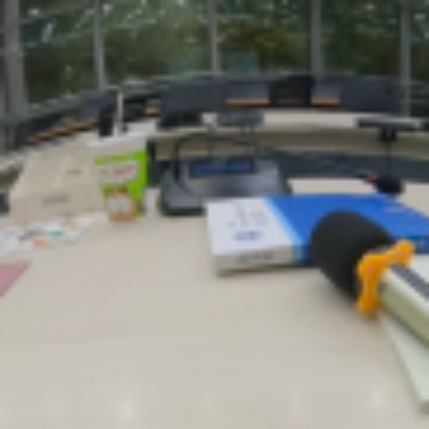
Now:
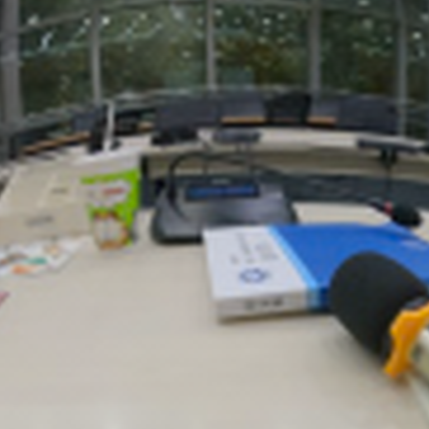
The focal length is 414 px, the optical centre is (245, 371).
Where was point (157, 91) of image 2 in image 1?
[162, 77]
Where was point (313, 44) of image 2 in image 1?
[315, 27]
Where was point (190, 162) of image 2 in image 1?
[195, 144]
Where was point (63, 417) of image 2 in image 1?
[84, 351]
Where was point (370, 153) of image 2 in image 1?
[369, 132]
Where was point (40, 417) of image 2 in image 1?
[64, 352]
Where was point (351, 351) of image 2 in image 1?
[330, 295]
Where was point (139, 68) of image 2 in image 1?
[143, 54]
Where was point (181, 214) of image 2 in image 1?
[186, 189]
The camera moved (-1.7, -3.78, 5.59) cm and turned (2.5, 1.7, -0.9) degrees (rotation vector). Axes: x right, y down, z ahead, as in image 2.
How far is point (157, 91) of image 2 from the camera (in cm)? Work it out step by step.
Match in image 1: (162, 77)
Lens distortion: too large to triangulate
Depth by eye ≈ 406.9 cm
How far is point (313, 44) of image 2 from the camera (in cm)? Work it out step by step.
Match in image 1: (315, 27)
Lens distortion: too large to triangulate
Depth by eye ≈ 394.0 cm
